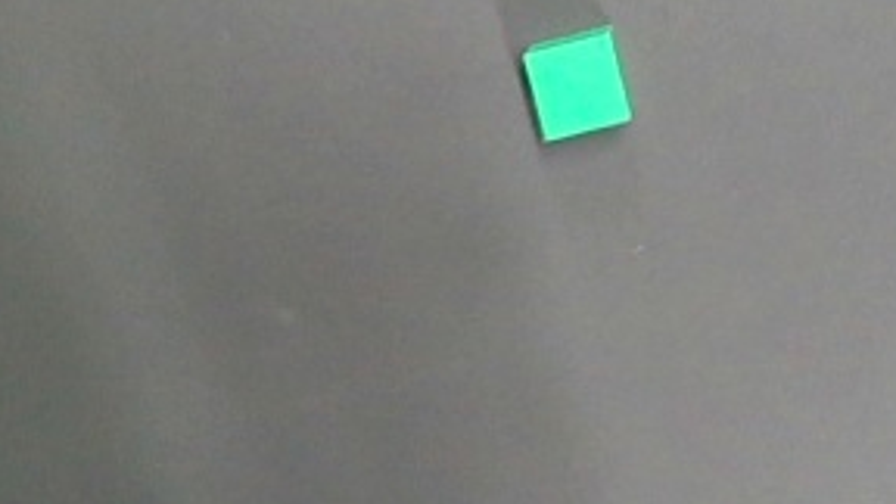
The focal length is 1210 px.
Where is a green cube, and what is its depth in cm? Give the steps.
Location: (577, 79)
Opposite edges: (565, 37), (588, 131)
Size in the image = sqrt((588 - 565)^2 + (131 - 37)^2) = 97 px
True size: about 3.7 cm
Depth = focal length * true size / size in the image = 1210 * 3.7 / 97 = 46.2 cm
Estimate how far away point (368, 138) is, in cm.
51.6
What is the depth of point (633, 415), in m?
0.550
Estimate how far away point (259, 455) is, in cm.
57.0
